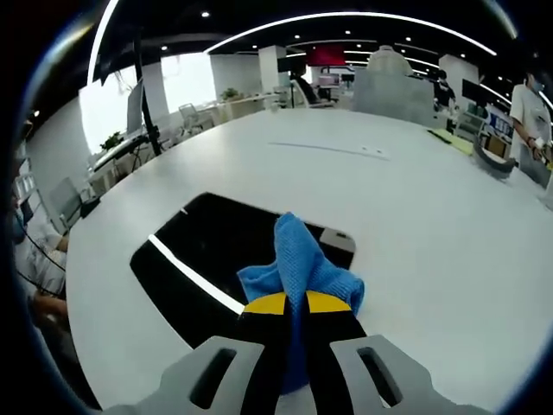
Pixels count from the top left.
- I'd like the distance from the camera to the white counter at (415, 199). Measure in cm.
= 21.3
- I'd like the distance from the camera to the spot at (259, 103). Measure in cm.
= 368.6
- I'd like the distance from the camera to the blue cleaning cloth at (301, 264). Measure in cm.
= 11.8
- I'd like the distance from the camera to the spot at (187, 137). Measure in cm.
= 355.8
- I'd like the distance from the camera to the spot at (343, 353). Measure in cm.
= 5.0
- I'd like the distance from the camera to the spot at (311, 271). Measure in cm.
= 11.9
